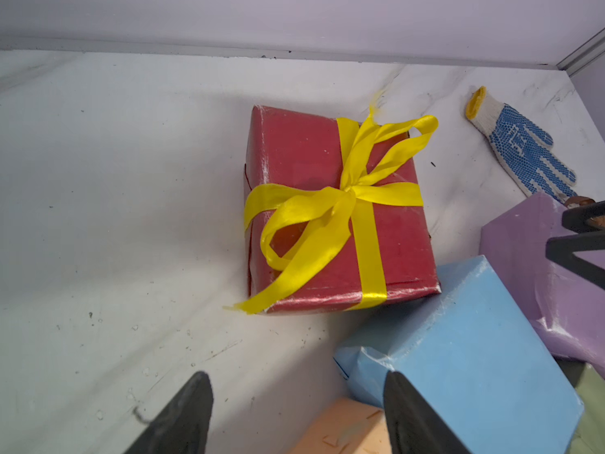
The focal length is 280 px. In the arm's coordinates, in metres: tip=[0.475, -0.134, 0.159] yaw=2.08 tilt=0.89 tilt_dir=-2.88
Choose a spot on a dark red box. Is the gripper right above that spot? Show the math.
Dark red box: pixel (294, 156)
Where the gripper would land: (252, 367)
Error right in the image ≈ 0.010 m
Error up in the image ≈ 0.129 m
Image right, in the arm's axes = (cos(yaw), sin(yaw)) = (cos(2.08), sin(2.08)) = (-0.487, 0.873)
Image up, in the arm's axes = (-sin(yaw), cos(yaw)) = (-0.873, -0.487)
Move = error right × image right + error up × image up = 0.010 × (-0.487, 0.873) + 0.129 × (-0.873, -0.487) = (-0.117, -0.054) m
Target = tip + move = (0.475, -0.134) + (-0.117, -0.054) = (0.358, -0.188) m
Distance to move = √((-0.117)² + (-0.054)²) = 0.129 m
Lined up (within 0.02 m)? 0.129 ≥ 0.02, so no
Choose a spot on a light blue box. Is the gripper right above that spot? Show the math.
Light blue box: pixel (459, 355)
Where the gripper would land: (252, 367)
Error right in the image ≈ 0.130 m
Error up in the image ≈ 0.007 m
Image right, in the arm's axes = (cos(yaw), sin(yaw)) = (cos(2.08), sin(2.08)) = (-0.487, 0.873)
Image up, in the arm's axes = (-sin(yaw), cos(yaw)) = (-0.873, -0.487)
Move = error right × image right + error up × image up = 0.130 × (-0.487, 0.873) + 0.007 × (-0.873, -0.487) = (-0.069, 0.110) m
Target = tip + move = (0.475, -0.134) + (-0.069, 0.110) = (0.406, -0.024) m
Distance to move = √((-0.069)² + 0.110²) = 0.130 m
Lined up (within 0.02 m)? 0.130 ≥ 0.02, so no
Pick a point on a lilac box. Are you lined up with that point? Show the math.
Lilac box: pixel (510, 244)
Where the gripper would land: (252, 367)
Error right in the image ≈ 0.258 m
Error up in the image ≈ 0.107 m
Image right, in the arm's axes = (cos(yaw), sin(yaw)) = (cos(2.08), sin(2.08)) = (-0.487, 0.873)
Image up, in the arm's axes = (-sin(yaw), cos(yaw)) = (-0.873, -0.487)
Move = error right × image right + error up × image up = 0.258 × (-0.487, 0.873) + 0.107 × (-0.873, -0.487) = (-0.219, 0.173) m
Target = tip + move = (0.475, -0.134) + (-0.219, 0.173) = (0.256, 0.039) m
Distance to move = √((-0.219)² + 0.173²) = 0.279 m
Lined up (within 0.02 m)? 0.279 ≥ 0.02, so no
